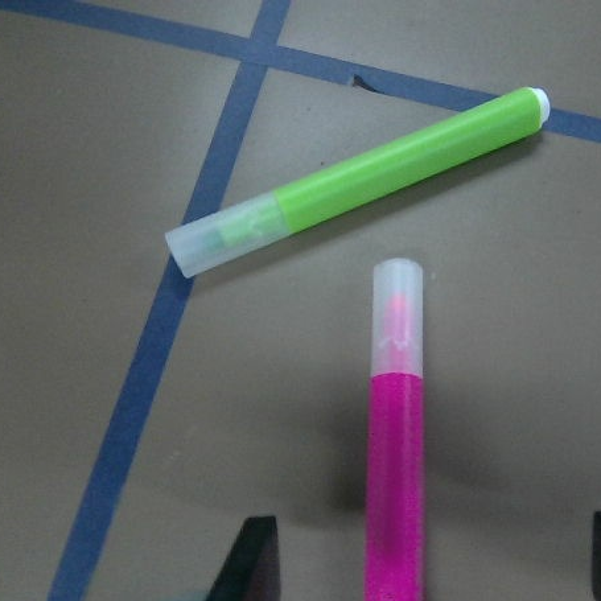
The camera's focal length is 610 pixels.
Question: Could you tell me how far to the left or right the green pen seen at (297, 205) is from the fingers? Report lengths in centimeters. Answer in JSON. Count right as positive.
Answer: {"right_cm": -3.9}

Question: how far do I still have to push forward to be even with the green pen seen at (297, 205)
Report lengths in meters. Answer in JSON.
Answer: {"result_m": 0.039}

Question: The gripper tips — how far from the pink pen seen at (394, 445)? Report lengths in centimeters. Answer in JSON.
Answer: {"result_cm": 2.6}

